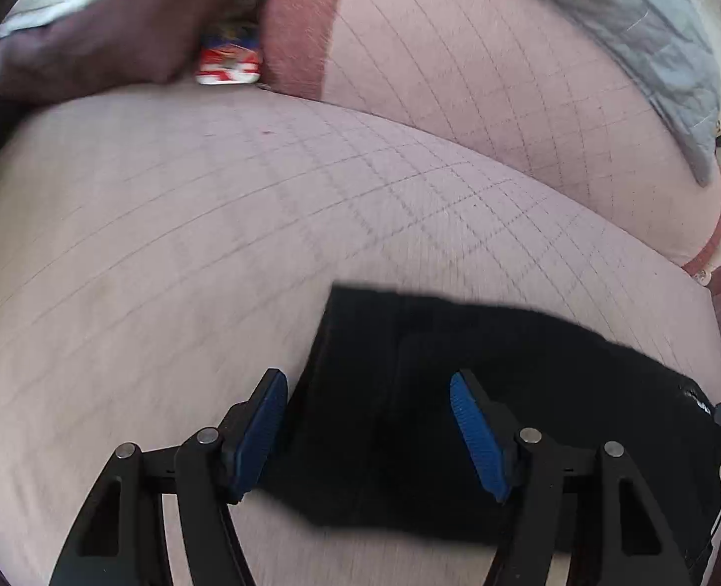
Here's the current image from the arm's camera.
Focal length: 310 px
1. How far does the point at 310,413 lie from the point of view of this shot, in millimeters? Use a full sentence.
The depth of the point at 310,413 is 97 mm.
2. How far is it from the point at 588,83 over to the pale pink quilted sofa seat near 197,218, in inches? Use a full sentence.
A straight line from the point at 588,83 to the pale pink quilted sofa seat near 197,218 would be 13.7 in long.
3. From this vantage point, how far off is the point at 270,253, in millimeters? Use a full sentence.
Looking through the camera, the point at 270,253 is about 120 mm away.
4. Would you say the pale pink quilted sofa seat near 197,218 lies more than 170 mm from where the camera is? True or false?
False.
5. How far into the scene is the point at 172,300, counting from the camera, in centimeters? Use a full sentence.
In this image, the depth of the point at 172,300 is roughly 10.2 cm.
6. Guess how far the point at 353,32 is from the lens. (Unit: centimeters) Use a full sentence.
Looking through the camera, the point at 353,32 is about 20.9 cm away.
